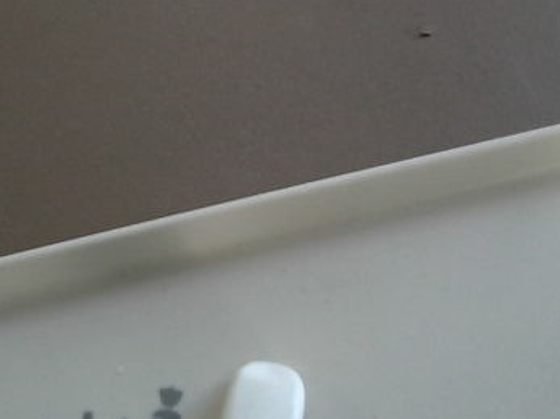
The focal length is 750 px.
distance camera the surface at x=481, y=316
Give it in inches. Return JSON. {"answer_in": 7.2}
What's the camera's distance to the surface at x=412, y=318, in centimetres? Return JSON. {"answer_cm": 18.2}
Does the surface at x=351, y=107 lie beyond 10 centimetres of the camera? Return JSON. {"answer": true}
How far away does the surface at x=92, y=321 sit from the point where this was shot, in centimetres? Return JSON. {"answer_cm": 18.0}
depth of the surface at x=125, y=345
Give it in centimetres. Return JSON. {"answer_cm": 17.8}
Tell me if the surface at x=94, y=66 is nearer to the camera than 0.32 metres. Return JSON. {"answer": true}
